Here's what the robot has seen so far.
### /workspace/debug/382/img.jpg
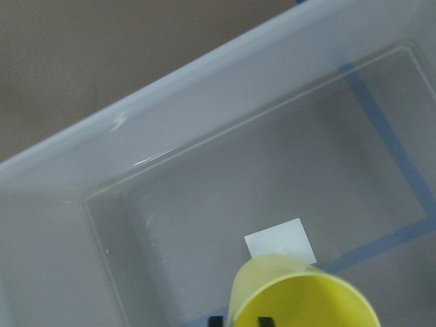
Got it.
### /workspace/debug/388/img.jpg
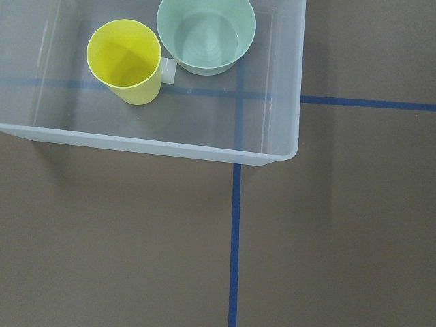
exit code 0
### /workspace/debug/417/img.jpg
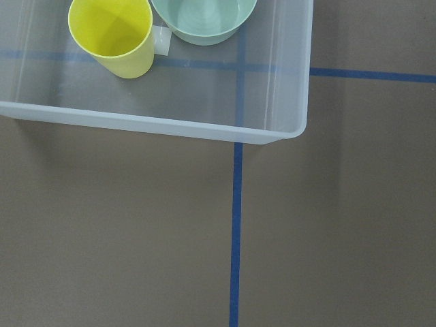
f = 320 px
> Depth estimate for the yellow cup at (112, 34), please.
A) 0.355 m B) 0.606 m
A
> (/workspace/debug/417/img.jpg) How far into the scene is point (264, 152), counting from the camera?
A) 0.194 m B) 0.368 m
B
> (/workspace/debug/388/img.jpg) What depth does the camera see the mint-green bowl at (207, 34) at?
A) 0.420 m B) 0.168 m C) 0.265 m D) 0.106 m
A
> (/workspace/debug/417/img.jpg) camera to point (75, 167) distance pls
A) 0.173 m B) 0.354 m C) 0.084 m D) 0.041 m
B
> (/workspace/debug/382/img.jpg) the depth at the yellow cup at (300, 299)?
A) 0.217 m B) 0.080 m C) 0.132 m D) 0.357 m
A
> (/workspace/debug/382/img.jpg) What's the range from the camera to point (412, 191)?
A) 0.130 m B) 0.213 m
B
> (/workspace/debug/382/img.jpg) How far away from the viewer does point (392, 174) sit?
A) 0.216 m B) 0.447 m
A
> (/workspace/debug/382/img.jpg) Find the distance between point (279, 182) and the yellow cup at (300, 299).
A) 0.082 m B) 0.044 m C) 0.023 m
A
